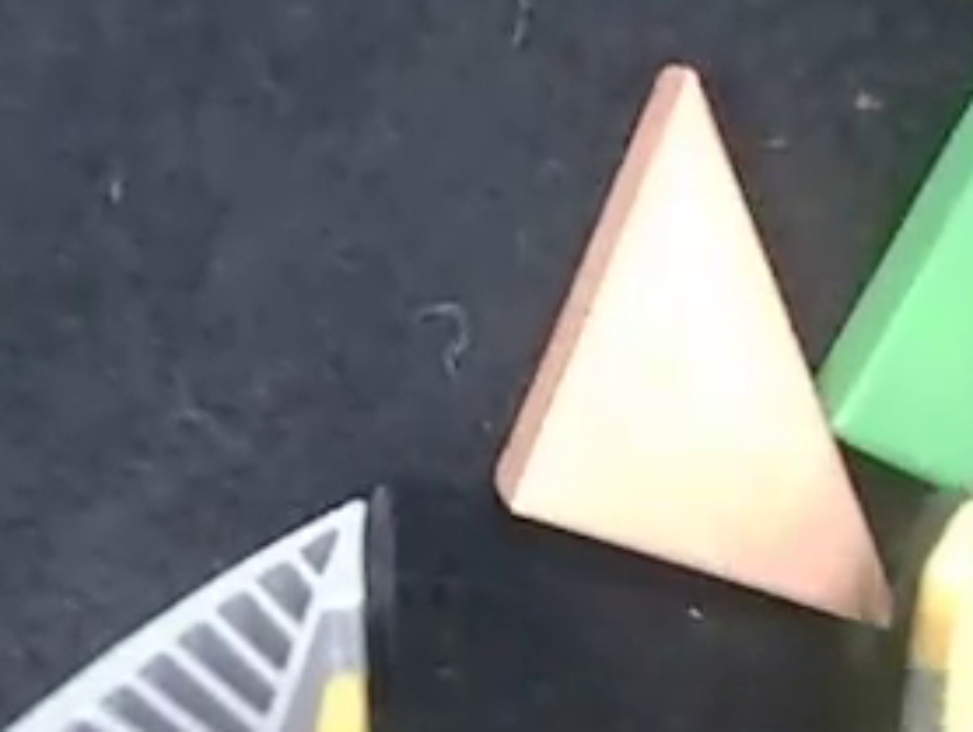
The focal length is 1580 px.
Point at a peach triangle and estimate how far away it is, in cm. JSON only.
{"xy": [684, 373], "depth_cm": 12.4}
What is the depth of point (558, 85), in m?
0.124
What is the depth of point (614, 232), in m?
0.124
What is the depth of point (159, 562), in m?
0.129
